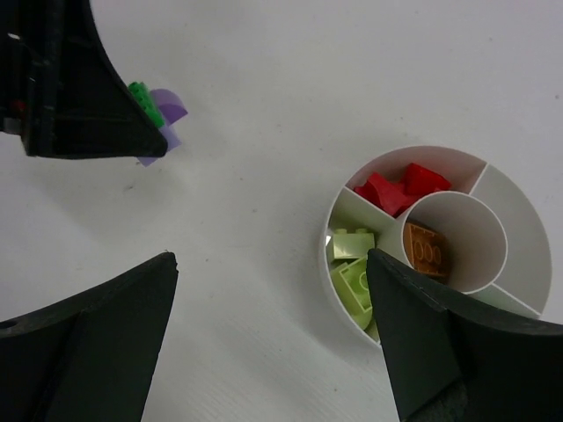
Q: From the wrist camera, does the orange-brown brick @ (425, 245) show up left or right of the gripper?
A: right
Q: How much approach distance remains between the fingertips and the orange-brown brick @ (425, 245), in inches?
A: 2.2 inches
